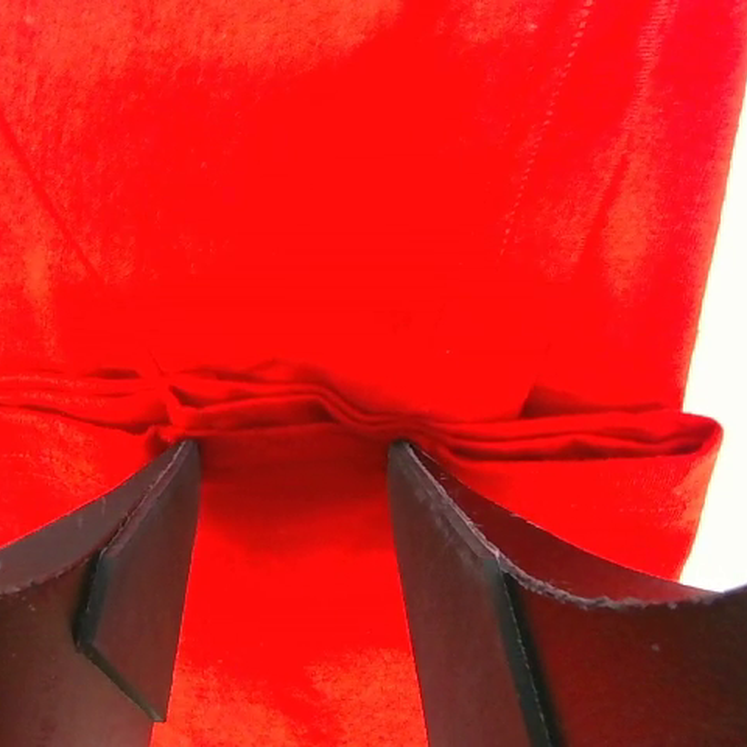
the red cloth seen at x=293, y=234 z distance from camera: 13.1 cm.
